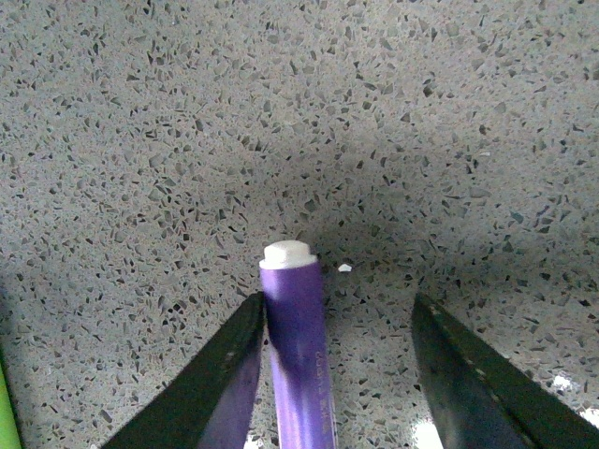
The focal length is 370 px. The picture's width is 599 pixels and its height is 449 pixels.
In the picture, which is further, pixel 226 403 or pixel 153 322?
pixel 153 322

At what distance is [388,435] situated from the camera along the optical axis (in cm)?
10.5

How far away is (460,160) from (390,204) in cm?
2.2

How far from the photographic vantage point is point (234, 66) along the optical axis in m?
0.11

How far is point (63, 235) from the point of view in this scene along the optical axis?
11.9 cm

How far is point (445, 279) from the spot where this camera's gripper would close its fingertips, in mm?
32

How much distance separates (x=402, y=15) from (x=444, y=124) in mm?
33

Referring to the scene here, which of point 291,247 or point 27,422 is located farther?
point 27,422

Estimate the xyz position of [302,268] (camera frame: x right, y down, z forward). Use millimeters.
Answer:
(1, 10, 96)

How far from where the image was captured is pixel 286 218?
4.26 inches

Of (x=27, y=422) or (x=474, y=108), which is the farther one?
(x=27, y=422)

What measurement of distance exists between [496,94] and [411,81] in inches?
0.90

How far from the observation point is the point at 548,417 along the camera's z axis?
0.06 metres

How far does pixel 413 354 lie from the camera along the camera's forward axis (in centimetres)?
10.4

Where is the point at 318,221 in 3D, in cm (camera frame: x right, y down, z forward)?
(0.6, -0.2, 10.7)

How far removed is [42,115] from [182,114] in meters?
0.05

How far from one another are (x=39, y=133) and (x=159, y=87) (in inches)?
1.71

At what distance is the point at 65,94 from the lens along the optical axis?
11.8cm

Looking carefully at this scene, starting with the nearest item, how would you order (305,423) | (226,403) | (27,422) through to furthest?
(226,403) < (305,423) < (27,422)

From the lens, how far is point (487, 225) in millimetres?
101

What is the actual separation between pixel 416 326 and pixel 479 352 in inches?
0.92

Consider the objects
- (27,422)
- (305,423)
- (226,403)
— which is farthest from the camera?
(27,422)

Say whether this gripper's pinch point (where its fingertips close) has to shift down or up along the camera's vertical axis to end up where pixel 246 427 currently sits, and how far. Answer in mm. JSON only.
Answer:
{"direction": "down", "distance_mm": 25}

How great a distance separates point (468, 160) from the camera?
0.10m

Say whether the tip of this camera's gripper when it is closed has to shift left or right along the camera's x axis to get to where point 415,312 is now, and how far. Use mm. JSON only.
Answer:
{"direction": "right", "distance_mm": 22}

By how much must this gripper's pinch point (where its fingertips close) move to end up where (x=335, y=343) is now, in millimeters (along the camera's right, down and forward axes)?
(1, 11, 5)

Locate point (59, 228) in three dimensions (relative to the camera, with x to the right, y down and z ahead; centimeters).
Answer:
(-7.7, 0.0, 11.9)
